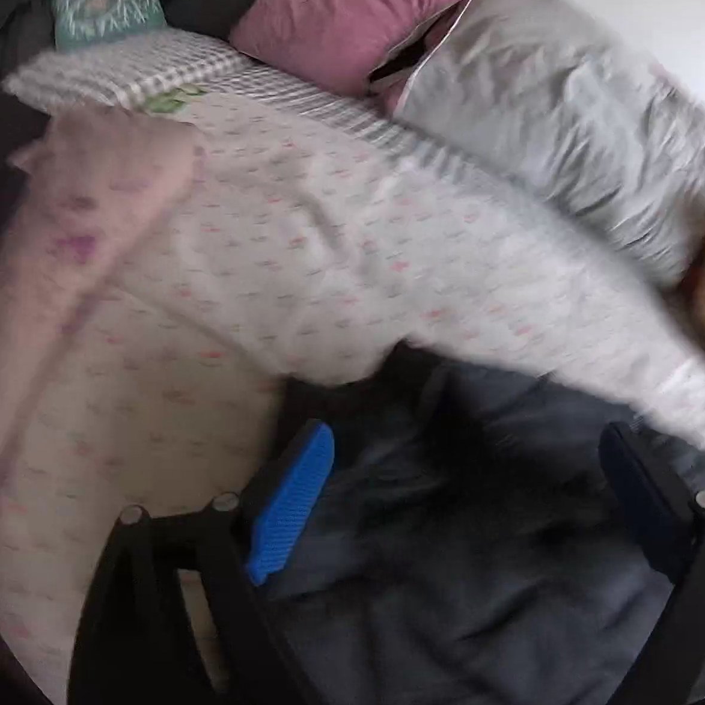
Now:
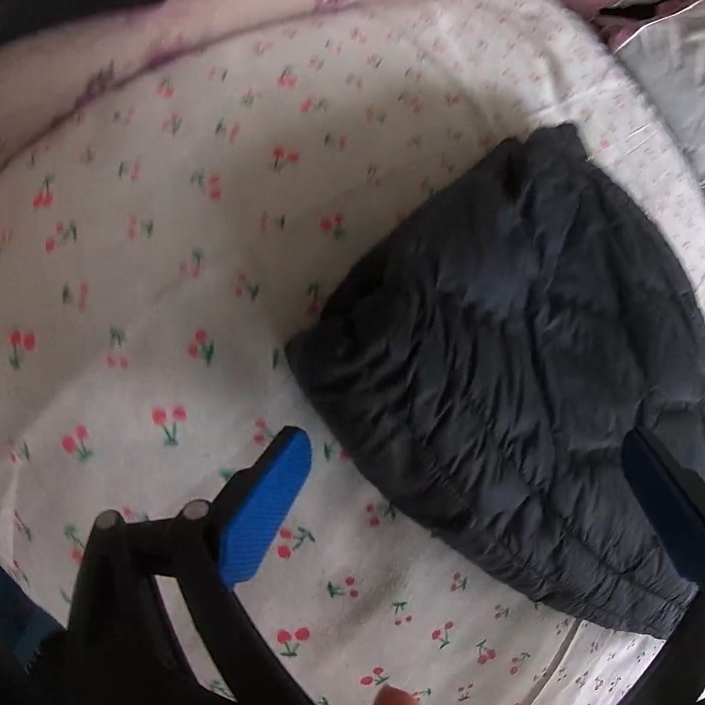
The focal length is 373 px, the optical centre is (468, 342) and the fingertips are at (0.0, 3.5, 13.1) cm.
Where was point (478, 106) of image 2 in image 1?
[242, 346]
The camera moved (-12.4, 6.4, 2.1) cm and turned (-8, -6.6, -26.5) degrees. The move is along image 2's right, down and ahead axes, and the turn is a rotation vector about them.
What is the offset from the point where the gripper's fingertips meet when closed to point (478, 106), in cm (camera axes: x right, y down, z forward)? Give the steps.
Match in image 1: (242, 346)
Lens distortion: too large to triangulate
Depth ≈ 23.6 cm
Right of the camera ≈ 0.7 cm
Down from the camera ≈ -17.5 cm
Offset = (right, down, depth) - fingertips = (0.7, -17.5, 23.6) - (0.0, 3.5, 13.1) = (0.7, -21.0, 10.5) cm
If I closed now, would that point be between the fingertips? no
